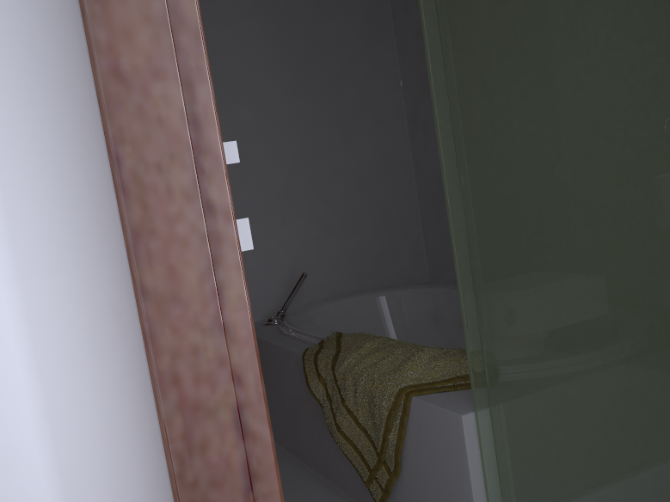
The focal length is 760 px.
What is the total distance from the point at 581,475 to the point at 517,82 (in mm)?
796

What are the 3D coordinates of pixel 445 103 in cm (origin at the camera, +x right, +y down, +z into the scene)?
(25, -33, 172)

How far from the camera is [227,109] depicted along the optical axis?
3.35 metres

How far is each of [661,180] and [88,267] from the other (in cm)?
98

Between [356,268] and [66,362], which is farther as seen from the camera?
[356,268]

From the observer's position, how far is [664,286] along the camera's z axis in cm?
127

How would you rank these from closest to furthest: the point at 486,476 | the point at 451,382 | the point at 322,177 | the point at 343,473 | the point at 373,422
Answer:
1. the point at 486,476
2. the point at 451,382
3. the point at 373,422
4. the point at 343,473
5. the point at 322,177

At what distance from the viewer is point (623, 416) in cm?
140

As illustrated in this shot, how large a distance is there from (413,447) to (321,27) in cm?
217

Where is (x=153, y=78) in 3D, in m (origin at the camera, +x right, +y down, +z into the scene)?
(-0.13, -0.12, 0.54)

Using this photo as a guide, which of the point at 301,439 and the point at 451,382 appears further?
the point at 301,439

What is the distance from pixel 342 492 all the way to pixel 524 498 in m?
0.94

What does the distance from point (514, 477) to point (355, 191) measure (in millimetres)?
2075

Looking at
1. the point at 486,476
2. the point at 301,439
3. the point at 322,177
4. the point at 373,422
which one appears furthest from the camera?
the point at 322,177

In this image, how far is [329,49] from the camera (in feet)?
11.7

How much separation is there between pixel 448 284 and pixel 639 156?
94.3 inches

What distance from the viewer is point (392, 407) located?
2.04m

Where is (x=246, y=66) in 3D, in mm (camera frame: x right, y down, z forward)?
(-392, -814, 3383)

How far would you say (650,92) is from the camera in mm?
1223

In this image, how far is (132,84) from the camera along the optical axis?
0.53m

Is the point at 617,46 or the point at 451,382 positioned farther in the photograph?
the point at 451,382

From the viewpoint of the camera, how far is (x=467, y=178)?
1701mm

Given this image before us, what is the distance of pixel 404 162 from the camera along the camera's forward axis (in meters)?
3.74
